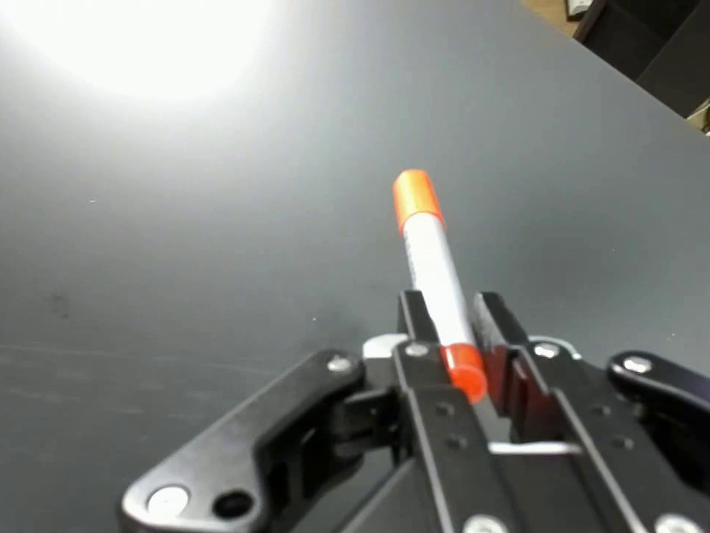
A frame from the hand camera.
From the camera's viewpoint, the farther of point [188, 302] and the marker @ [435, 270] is point [188, 302].
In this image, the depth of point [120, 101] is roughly 42 cm.
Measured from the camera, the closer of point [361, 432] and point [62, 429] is point [361, 432].
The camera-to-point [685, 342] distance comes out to 36 cm.
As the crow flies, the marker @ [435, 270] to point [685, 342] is 27 cm.
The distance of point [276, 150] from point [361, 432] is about 32 cm.
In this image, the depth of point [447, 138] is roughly 41 cm.
